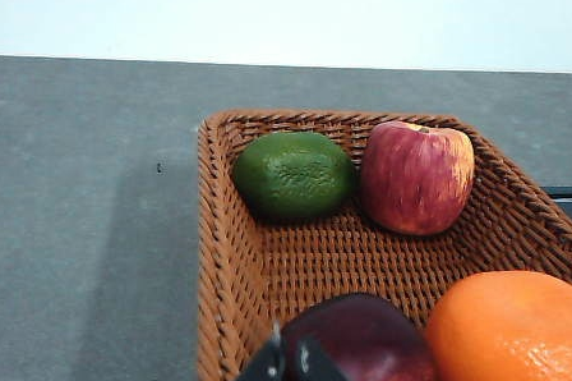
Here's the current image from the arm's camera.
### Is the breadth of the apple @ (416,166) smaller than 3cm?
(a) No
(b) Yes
a

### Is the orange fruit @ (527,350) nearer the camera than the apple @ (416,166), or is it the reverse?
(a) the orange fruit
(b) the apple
a

